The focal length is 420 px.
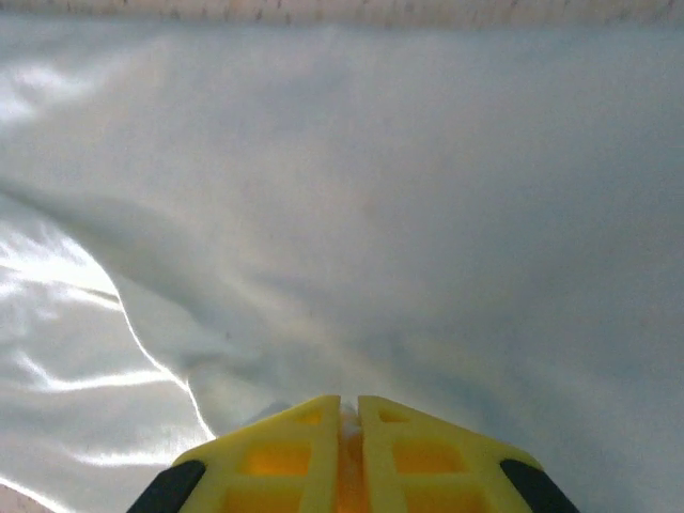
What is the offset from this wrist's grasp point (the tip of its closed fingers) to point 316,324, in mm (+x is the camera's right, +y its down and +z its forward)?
(-11, -13, 51)

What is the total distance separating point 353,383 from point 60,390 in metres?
0.146

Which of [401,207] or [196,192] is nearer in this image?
[401,207]

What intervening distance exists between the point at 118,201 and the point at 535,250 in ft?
0.486

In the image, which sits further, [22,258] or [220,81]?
[22,258]

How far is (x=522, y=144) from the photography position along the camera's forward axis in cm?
11.3

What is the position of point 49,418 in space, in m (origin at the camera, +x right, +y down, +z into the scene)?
(-0.142, 0.076, 0.200)

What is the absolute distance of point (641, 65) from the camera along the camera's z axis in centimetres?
10.1

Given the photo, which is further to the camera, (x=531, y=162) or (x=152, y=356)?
(x=152, y=356)

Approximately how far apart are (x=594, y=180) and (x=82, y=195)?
178mm

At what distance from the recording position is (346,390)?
145mm

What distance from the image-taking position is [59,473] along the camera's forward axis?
0.676 feet

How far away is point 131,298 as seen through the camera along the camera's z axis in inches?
6.60

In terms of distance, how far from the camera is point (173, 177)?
15.0cm

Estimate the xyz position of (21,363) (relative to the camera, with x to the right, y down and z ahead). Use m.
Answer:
(-0.154, 0.049, 0.198)

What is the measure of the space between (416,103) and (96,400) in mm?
183

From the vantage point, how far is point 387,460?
0.064 metres

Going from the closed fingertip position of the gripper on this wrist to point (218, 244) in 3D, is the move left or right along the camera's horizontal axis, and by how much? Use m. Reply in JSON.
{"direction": "left", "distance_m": 0.046}

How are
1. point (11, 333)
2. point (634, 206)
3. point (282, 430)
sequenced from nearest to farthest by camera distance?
point (282, 430), point (634, 206), point (11, 333)

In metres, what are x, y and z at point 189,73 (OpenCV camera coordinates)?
(-0.052, -0.063, 0.140)

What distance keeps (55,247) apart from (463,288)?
166mm

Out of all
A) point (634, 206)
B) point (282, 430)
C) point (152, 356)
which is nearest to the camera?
point (282, 430)

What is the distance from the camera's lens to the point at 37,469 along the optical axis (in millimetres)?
211

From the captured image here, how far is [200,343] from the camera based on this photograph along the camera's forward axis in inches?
6.35

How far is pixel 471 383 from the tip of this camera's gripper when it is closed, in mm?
54

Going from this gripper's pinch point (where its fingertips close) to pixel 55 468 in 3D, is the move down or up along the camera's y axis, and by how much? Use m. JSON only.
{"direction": "down", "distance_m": 0.069}

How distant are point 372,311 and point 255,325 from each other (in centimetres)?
4.4
